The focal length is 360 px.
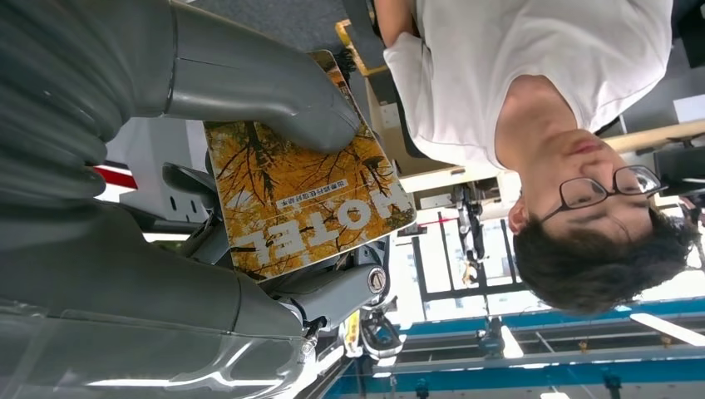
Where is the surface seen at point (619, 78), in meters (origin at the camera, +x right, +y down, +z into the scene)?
(0.444, -0.208, 0.587)

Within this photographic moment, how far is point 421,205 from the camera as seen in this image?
4.719 meters

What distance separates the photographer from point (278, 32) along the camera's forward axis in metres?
1.834

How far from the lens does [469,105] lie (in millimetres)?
656

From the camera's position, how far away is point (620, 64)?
58.2cm

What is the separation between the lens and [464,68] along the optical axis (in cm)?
65.2

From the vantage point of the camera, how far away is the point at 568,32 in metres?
0.583

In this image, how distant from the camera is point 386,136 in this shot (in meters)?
2.737

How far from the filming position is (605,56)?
0.581 metres

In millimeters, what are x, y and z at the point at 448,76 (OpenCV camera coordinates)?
(180, -236, 664)

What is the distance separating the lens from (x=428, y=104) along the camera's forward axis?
2.267 feet

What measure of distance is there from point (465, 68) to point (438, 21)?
11.0cm

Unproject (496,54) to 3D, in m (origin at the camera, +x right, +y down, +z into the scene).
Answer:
(0.256, -0.264, 0.628)
